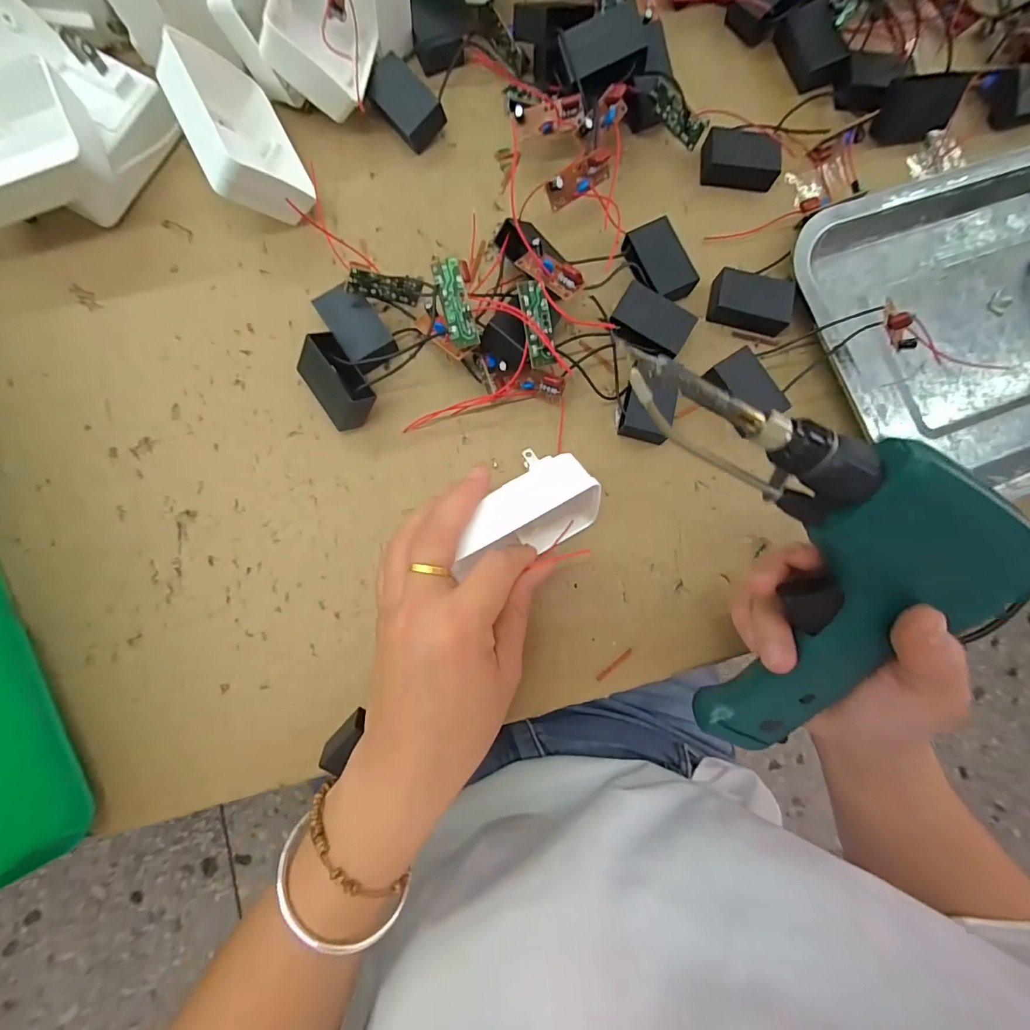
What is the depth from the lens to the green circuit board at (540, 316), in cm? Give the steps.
Edges: (530, 280), (545, 368)
True span across the line of sight ~ 4.9 cm
Span in pixels = sqrt((545 - 530)**2 + (368 - 280)**2) = 89 px
Focal length ~ 450 px
Depth = focal length * true span / span in pixels = 450 * 4.9 / 89 = 24.8 cm
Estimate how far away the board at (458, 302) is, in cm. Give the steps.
Edges: (441, 259), (467, 349)
True span across the line of sight ~ 5.1 cm
Span in pixels = sqrt((467 - 441)**2 + (349 - 259)**2) = 94 px
Depth = focal length * true span / span in pixels = 450 * 5.1 / 94 = 24.4 cm
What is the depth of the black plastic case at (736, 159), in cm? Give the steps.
Edges: (700, 159), (781, 159)
True span across the line of sight ~ 5.4 cm
Span in pixels = 781 - 700 = 81 px
Depth = focal length * true span / span in pixels = 450 * 5.4 / 81 = 30.0 cm
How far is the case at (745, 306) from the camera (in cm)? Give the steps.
Edges: (709, 294), (793, 311)
True span across the line of sight ~ 5.5 cm
Span in pixels = sqrt((793 - 709)**2 + (311 - 294)**2) = 86 px
Depth = focal length * true span / span in pixels = 450 * 5.5 / 86 = 28.8 cm
